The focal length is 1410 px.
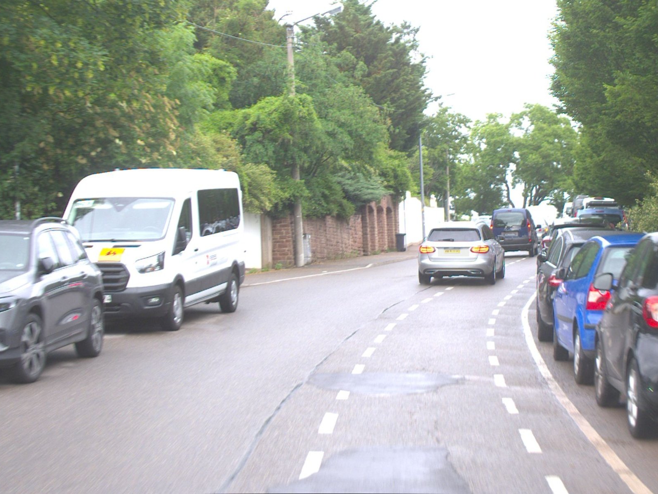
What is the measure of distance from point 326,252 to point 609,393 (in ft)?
133

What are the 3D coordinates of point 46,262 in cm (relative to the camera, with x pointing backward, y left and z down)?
(-1500, 301, 16)

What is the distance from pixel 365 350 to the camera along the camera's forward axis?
17685 mm

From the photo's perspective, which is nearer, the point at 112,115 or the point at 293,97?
the point at 112,115

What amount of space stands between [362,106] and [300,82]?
5.80 meters

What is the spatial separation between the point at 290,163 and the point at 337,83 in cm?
572

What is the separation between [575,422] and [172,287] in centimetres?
1009

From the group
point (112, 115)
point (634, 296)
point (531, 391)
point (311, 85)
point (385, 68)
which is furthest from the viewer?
point (385, 68)

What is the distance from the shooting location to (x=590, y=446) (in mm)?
10203

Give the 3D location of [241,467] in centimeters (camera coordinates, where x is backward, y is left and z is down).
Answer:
(-927, 58, 144)

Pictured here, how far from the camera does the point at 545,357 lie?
16.9 m

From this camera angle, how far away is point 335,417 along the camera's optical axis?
11509mm

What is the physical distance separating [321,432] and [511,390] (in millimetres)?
3232

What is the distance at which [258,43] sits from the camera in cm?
5729

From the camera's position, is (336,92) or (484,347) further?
(336,92)

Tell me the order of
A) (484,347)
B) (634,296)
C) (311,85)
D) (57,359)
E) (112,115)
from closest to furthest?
(634,296) < (57,359) < (484,347) < (112,115) < (311,85)

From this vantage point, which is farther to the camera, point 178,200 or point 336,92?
point 336,92

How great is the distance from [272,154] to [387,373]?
33.3m

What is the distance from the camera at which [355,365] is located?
51.6 feet

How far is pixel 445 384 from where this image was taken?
46.4 feet

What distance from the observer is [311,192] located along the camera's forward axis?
161ft

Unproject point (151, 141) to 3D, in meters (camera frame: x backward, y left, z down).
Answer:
(-28.65, 3.61, -2.12)

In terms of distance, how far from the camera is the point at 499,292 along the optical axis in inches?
1154
